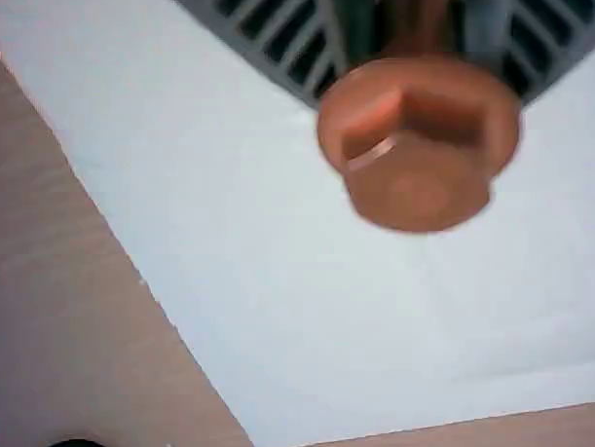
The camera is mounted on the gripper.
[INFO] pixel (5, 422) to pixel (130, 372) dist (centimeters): 6.3
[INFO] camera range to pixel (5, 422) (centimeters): 21.6
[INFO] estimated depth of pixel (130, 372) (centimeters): 22.6
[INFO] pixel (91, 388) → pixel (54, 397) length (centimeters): 1.8
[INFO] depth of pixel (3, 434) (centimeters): 21.5
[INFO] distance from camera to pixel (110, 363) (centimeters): 22.4
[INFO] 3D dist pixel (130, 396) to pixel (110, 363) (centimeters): 2.1
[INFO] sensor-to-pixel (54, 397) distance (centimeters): 22.4
